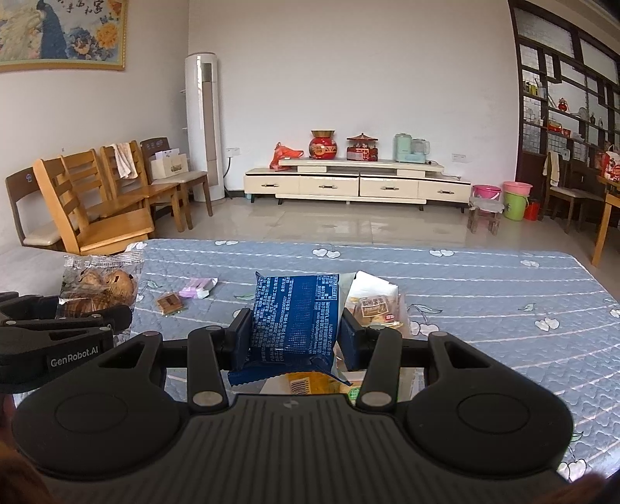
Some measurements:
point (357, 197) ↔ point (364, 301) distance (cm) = 218
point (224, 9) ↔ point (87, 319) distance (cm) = 320
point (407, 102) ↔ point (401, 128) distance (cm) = 25
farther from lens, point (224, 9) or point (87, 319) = point (224, 9)
